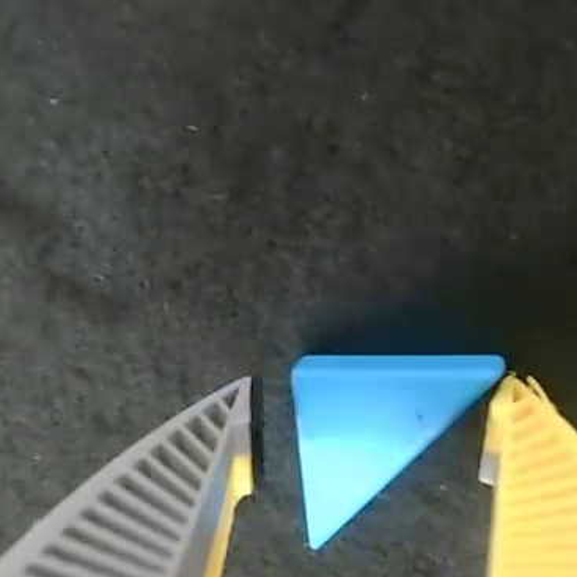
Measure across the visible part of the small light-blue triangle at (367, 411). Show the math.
Real size ≈ 2.5 cm
Edges: (315, 355), (412, 459)
Size in pixels = √((412 - 315)² + (459 - 355)²) = 142 px
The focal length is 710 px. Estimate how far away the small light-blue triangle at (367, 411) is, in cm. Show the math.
Distance = focal length × real size / size in pixels = 710 × 2.5 / 142 = 12.5 cm
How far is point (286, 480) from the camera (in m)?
0.141
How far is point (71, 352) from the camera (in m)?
0.147
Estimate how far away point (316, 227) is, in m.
0.126
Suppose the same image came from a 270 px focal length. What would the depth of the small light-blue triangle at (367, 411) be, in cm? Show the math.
Distance = focal length × real size / size in pixels = 270 × 2.5 / 142 = 4.8 cm
